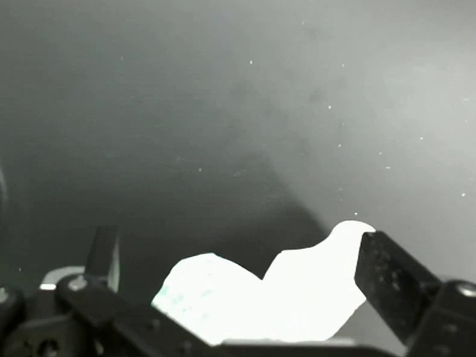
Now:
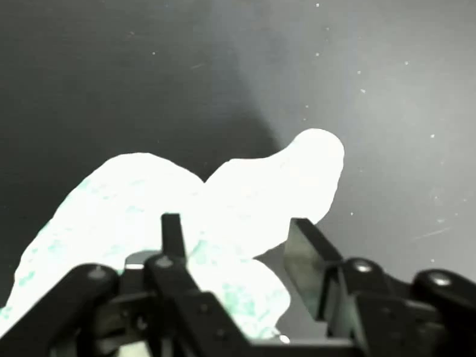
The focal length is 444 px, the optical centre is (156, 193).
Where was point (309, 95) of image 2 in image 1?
[339, 180]
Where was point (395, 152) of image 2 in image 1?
[431, 214]
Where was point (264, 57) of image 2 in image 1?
[293, 156]
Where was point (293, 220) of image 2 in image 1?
moved
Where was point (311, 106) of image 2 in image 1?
[343, 189]
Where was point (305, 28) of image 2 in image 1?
[323, 127]
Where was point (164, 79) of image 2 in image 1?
[212, 188]
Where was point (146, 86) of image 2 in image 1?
[198, 196]
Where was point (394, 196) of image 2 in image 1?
[440, 252]
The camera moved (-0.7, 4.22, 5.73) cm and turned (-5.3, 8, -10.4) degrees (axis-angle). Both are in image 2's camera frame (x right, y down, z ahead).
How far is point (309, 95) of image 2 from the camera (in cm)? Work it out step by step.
Match in image 1: (339, 180)
Lens distortion: small
Without the rotation = (339, 180) rotated by (5.3, -8, 10.4) degrees = (274, 167)
Shift in y = 167 − 95 = 72 px
Pixels from centre = 167 − 193 = -26 px
Depth = (focal length × move down − pixels from centre × move ahead) / shift = (444 × 4.22 − (-26) × 5.73) / 72 = (1873.68 − (-148.98)) / 72 = 2022.66 / 72 = 28.1 cm
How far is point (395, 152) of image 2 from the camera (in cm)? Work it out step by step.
Match in image 1: (431, 214)
Lens distortion: small
Without the rotation = (431, 214) rotated by (5.3, -8, 10.4) degrees = (347, 213)
Shift in y = 213 − 152 = 61 px
Pixels from centre = 213 − 193 = 20 px
Depth = (focal length × move down − pixels from centre × move ahead) / shift = (444 × 4.22 − 20 × 5.73) / 61 = (1873.68 − 114.6) / 61 = 1759.08 / 61 = 28.8 cm
